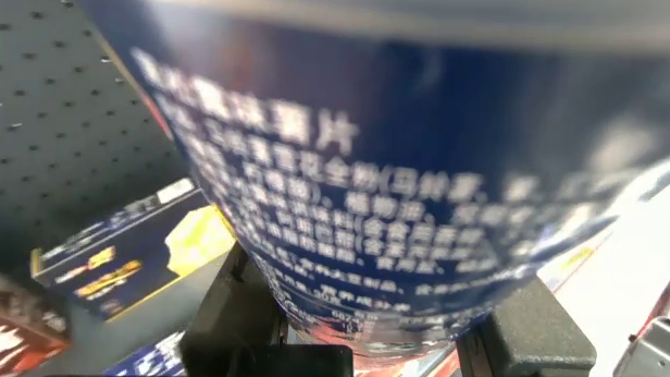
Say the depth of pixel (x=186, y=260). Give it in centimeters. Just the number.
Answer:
35.5
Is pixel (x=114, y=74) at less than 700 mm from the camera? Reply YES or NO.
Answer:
YES
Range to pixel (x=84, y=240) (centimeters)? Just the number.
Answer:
29.0
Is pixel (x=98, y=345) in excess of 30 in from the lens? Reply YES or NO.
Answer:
NO
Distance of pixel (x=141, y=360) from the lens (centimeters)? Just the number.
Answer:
25.2
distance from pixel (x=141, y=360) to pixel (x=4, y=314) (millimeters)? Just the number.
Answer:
130
